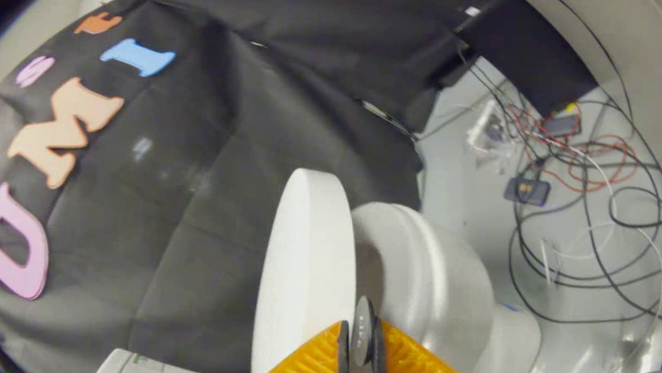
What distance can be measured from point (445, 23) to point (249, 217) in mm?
934

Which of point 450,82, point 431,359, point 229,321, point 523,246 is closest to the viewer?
point 431,359

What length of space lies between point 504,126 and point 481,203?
0.233m

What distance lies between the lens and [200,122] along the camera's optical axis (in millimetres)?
703

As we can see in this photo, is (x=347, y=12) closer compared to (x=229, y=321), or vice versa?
(x=229, y=321)

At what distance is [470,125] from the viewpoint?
0.761 m

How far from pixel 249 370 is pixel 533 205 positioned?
752mm

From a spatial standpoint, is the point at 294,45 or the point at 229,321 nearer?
the point at 229,321

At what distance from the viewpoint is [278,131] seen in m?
0.818

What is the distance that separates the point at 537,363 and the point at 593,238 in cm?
23.5

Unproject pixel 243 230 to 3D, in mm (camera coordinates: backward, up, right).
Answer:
(-661, -119, -217)

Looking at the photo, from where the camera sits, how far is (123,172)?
0.552 meters

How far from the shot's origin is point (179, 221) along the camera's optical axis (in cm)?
59.0

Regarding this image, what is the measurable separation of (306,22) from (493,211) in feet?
2.911

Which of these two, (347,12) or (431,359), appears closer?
(431,359)

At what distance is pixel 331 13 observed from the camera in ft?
2.579

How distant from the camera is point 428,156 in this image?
93.9 centimetres

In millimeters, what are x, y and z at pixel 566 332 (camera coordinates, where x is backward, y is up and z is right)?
(-237, -226, 330)

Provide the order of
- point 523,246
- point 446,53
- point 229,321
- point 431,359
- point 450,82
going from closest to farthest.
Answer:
point 431,359, point 523,246, point 229,321, point 446,53, point 450,82

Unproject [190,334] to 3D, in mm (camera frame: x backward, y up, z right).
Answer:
(-492, -366, -332)

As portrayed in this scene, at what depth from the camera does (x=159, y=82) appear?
0.665 m

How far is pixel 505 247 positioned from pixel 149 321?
776 mm

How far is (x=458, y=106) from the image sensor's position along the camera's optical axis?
2.890 feet
